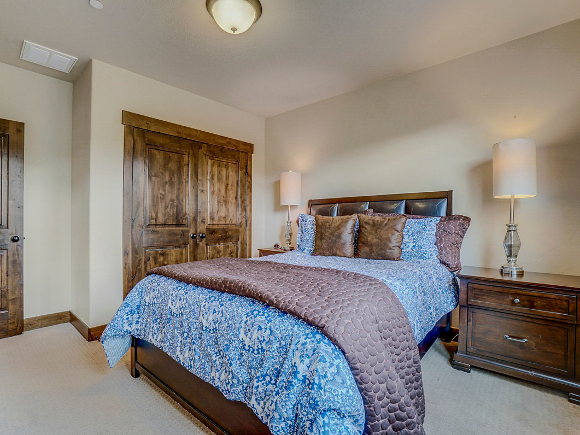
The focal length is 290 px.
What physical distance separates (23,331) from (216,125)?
306 cm

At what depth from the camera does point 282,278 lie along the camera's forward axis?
5.27ft

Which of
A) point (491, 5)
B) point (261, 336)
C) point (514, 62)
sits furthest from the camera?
point (514, 62)

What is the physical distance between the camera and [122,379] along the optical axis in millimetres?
2039

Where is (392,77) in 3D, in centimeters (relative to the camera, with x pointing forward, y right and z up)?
(319, 111, 152)

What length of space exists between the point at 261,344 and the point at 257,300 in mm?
208

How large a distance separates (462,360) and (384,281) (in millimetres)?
1133

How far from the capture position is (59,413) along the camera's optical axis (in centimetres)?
168

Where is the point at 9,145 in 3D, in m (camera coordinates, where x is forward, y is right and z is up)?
(2.82, -2.72, 0.70)

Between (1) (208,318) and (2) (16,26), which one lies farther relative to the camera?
(2) (16,26)

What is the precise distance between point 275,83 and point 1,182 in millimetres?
2915

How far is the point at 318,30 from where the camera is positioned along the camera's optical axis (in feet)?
7.84

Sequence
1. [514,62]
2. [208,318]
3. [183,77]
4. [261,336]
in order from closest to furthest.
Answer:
1. [261,336]
2. [208,318]
3. [514,62]
4. [183,77]

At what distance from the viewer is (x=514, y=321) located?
1996mm

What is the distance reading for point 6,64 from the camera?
2.87 m

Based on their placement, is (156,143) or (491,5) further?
(156,143)

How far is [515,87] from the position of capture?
8.23ft

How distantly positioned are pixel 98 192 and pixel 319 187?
248 cm

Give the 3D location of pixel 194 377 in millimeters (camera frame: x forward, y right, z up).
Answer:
(1581, -517, -863)

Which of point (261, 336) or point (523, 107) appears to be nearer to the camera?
point (261, 336)

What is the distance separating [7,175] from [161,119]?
153 cm

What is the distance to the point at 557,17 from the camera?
88.0 inches

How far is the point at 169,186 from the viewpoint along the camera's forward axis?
334cm
